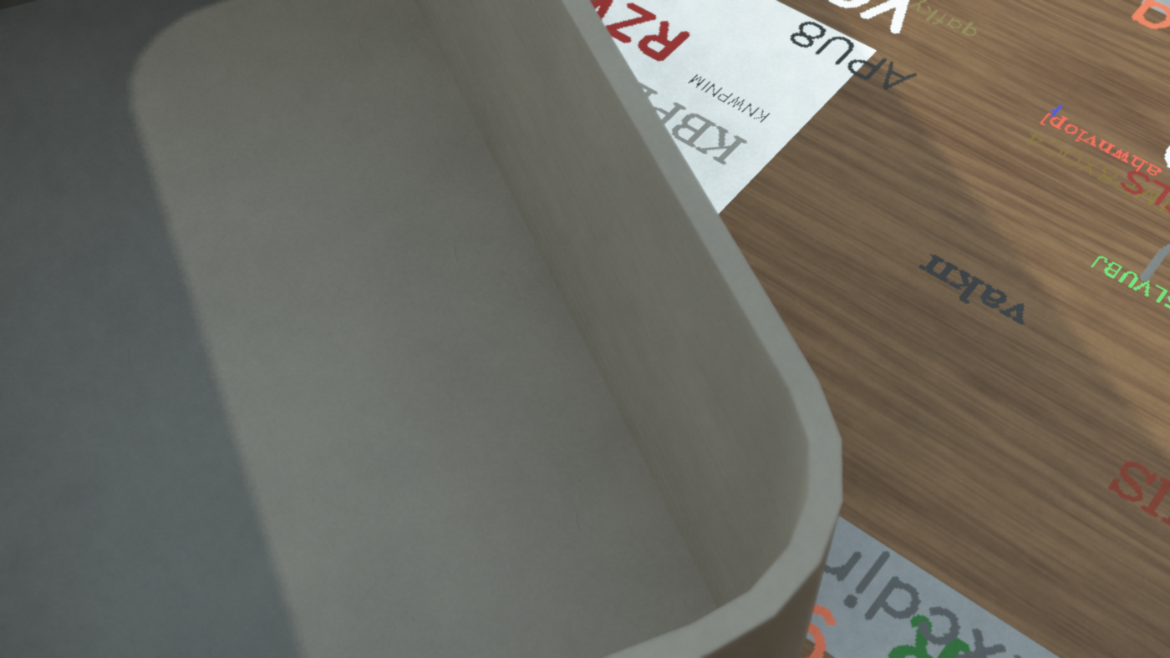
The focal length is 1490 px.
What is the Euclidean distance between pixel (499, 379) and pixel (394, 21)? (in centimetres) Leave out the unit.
11.2
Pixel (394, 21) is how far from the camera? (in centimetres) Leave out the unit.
37.2
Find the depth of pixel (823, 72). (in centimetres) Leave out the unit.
36.5
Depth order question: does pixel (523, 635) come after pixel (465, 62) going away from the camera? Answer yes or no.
no
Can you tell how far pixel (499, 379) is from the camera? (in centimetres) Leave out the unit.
30.8
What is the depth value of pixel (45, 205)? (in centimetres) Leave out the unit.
33.7
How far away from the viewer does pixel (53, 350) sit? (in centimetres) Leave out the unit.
31.3
